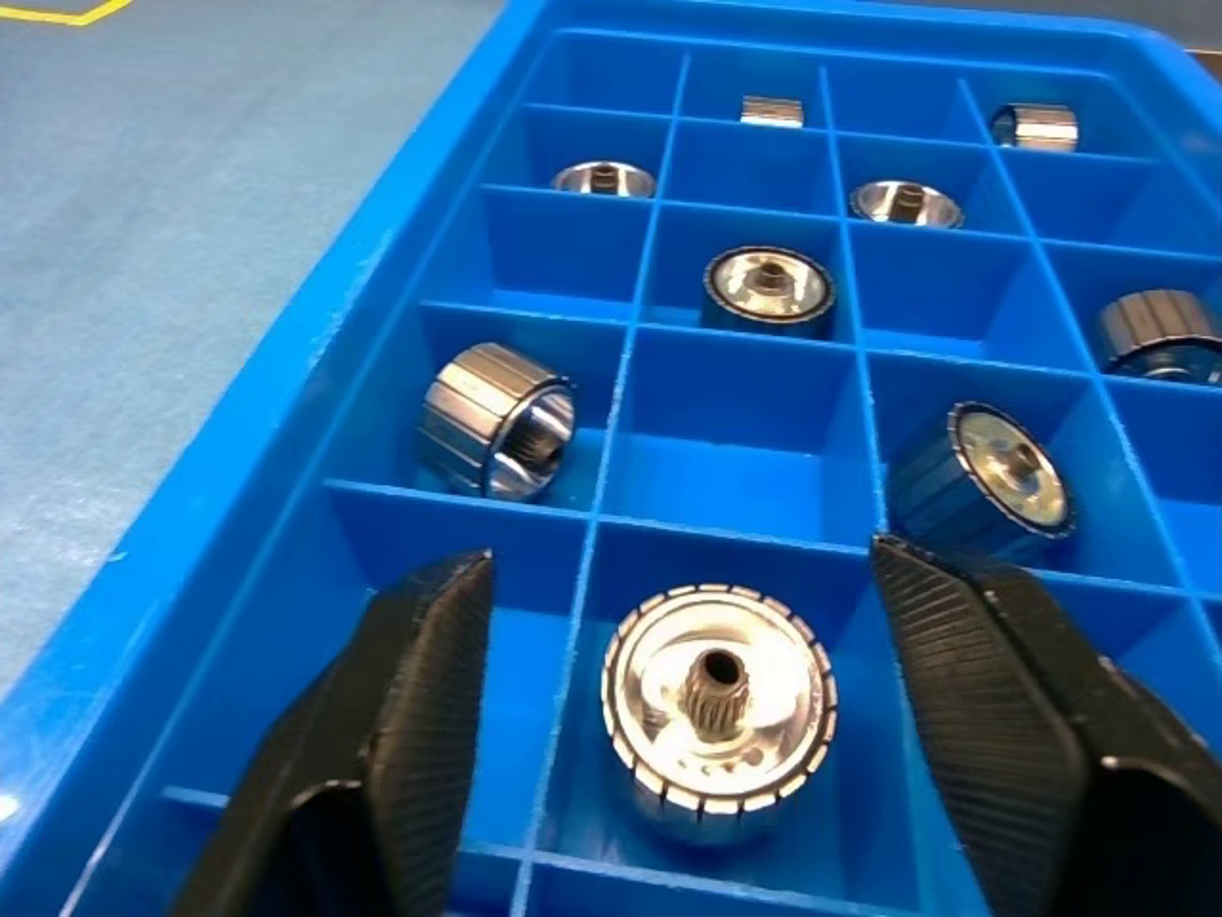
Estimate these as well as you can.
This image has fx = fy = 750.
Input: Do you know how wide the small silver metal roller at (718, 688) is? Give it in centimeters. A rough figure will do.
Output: I'd estimate 4 cm.
